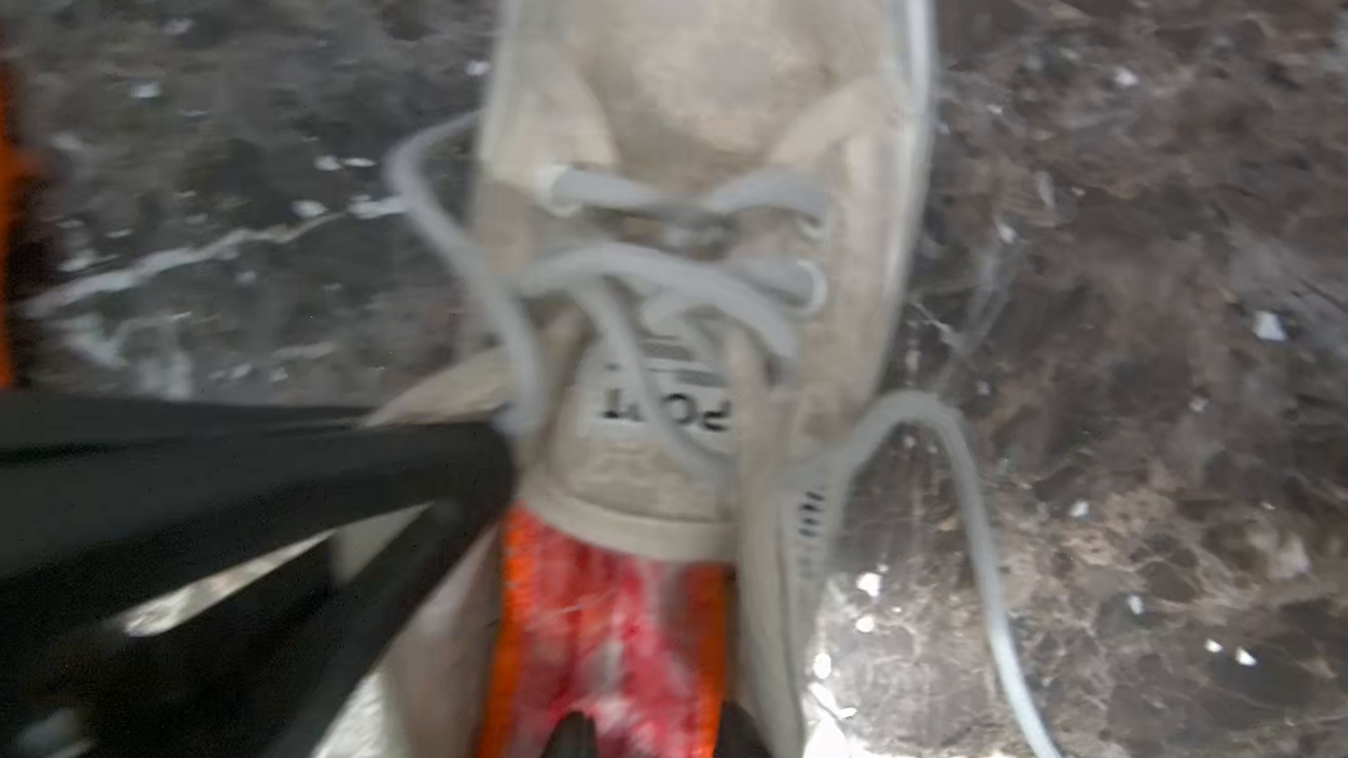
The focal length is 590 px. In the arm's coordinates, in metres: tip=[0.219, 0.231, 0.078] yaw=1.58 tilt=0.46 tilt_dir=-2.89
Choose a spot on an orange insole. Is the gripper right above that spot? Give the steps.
Orange insole: at (610, 634)
Going straight down, the gripper lands at: (665, 665)
Gap right in the image ~ -0.011 m
Gap up in the image ~ 0.005 m
Image right, in the arm's axes = (cos(yaw), sin(yaw)) = (cos(1.58), sin(1.58)) = (-0.009, 1.000)
Image up, in the arm's axes = (-sin(yaw), cos(yaw)) = (-1.000, -0.009)
Move = gap right * image right + gap up * image up = -0.011 * (-0.009, 1.000) + 0.005 * (-1.000, -0.009) = (-0.005, -0.011) m
Target = tip + move = (0.219, 0.231) + (-0.005, -0.011) = (0.214, 0.220) m
Length of the move = sqrt((-0.005)**2 + (-0.011)**2) = 0.012 m
Lined up (within 0.02 m)? 0.012 < 0.02, so yes
